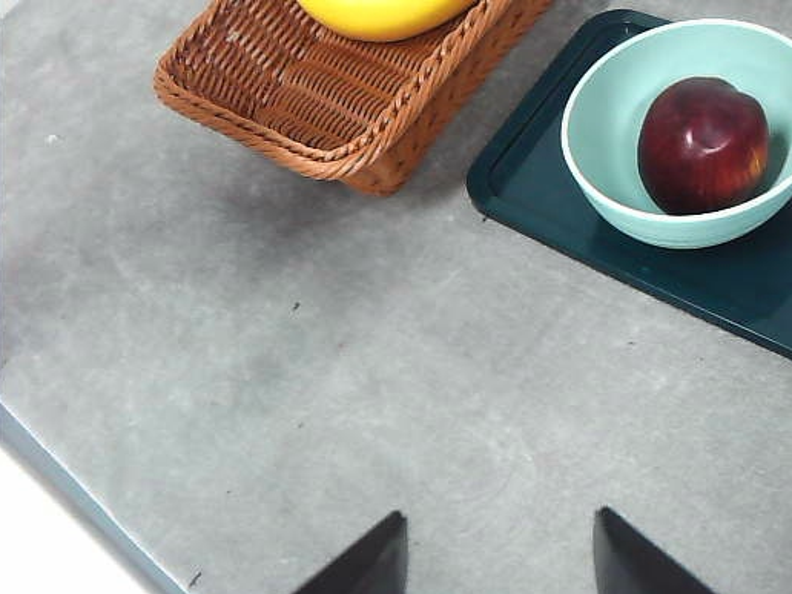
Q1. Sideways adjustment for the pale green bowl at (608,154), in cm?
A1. 5.8 centimetres to the right

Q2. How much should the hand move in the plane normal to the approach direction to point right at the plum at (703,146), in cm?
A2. 9.3 centimetres to the right, then 5.1 centimetres up

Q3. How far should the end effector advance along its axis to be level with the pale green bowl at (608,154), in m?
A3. roughly 0.275 metres

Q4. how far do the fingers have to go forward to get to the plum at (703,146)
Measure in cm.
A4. roughly 22.5 centimetres

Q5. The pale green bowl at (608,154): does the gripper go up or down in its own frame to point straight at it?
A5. up

